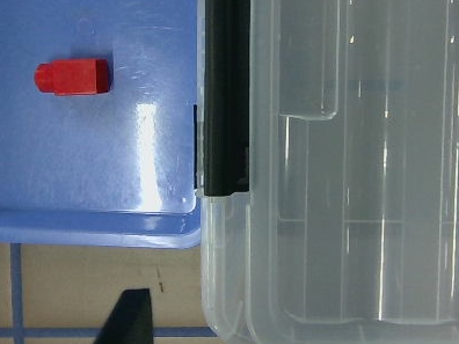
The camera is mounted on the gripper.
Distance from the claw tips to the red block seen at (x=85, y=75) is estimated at 36.0 cm.
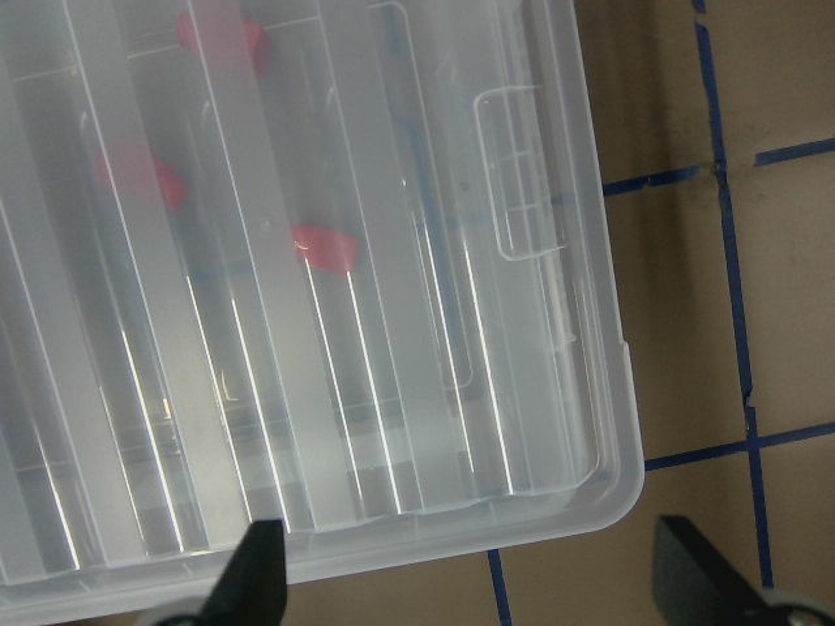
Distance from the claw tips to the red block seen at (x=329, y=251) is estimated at 29.5 cm.
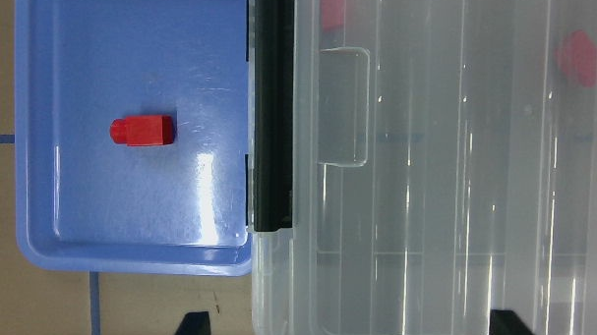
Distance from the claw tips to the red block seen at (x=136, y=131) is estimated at 36.8 cm.
